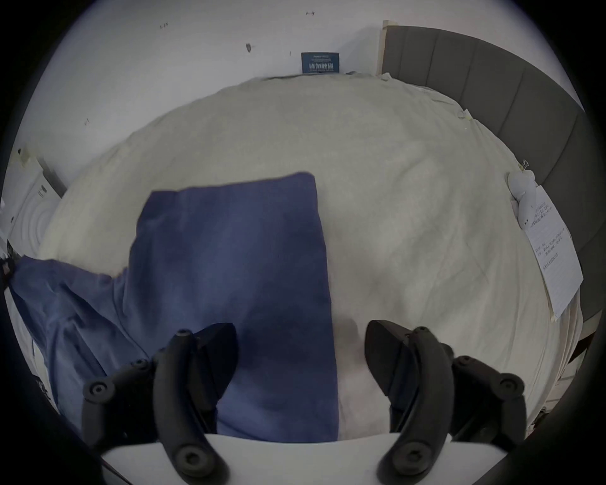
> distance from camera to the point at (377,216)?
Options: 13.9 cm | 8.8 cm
13.9 cm
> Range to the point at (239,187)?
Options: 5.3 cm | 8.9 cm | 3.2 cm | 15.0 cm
15.0 cm
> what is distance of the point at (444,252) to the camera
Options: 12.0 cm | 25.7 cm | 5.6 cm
12.0 cm
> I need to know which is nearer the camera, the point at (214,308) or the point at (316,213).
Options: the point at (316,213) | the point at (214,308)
the point at (214,308)
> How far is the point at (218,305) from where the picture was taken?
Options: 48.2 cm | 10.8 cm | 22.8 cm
10.8 cm
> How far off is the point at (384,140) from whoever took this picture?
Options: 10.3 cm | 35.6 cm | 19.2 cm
19.2 cm
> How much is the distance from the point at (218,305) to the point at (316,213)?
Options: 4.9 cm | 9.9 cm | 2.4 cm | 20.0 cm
9.9 cm
